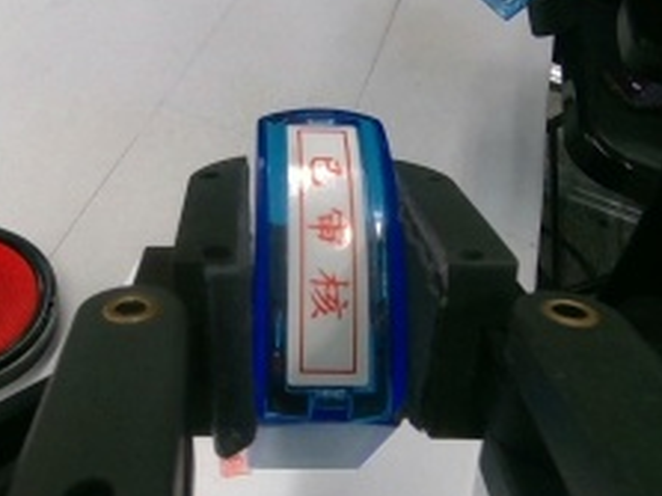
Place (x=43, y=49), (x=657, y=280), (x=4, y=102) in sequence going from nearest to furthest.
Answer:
1. (x=4, y=102)
2. (x=43, y=49)
3. (x=657, y=280)

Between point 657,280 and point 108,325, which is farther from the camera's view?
point 657,280

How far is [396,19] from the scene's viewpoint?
0.422 metres

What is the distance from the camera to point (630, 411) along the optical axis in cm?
6.4

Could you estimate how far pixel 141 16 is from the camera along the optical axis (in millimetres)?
360

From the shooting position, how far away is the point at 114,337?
2.78 inches

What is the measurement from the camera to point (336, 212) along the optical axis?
0.284 feet

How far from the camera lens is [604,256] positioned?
1.250 m

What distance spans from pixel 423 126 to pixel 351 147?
277 millimetres

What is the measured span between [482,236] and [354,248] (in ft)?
0.058

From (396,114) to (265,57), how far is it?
7.9 centimetres

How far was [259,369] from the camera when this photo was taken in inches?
3.43

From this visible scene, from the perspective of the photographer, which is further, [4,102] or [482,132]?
[482,132]

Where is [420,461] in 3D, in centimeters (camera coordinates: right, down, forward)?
(3.2, 7.8, 23.6)

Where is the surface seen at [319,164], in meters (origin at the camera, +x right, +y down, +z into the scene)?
(-0.002, -0.011, 0.088)

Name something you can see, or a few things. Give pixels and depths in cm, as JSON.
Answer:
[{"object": "blue stamp", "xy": [328, 277], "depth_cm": 8.5}]

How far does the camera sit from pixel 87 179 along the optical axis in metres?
0.278
